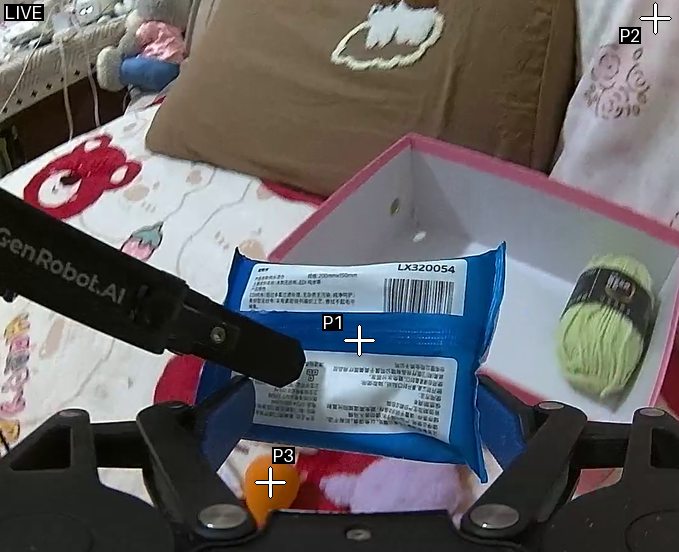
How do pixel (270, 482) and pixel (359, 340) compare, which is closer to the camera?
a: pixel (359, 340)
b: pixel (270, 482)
a

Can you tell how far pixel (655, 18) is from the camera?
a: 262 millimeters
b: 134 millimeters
a

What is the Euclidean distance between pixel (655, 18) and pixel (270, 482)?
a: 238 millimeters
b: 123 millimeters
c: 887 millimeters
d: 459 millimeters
d

